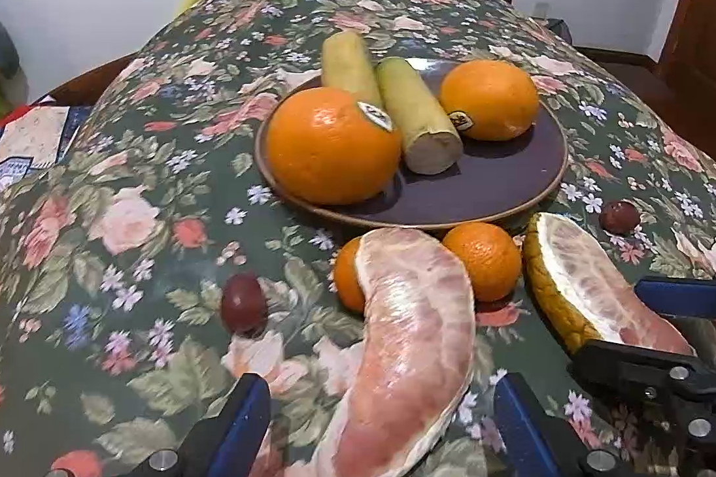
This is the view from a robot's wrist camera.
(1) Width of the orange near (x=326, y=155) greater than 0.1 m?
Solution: No
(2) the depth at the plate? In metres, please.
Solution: The estimated depth of the plate from the camera is 0.218 m.
